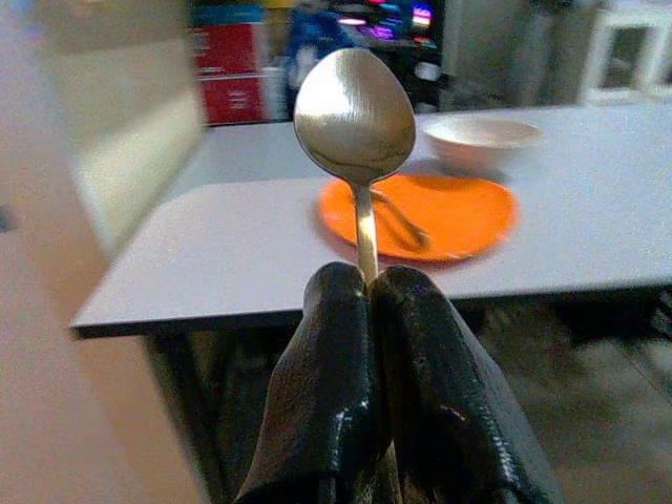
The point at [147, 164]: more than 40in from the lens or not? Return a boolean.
False

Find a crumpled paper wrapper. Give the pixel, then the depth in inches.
I can't answer that: there isn't a crumpled paper wrapper in the photo.

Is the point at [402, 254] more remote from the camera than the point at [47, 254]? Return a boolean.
False

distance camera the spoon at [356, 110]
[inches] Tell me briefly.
About 5.4in.

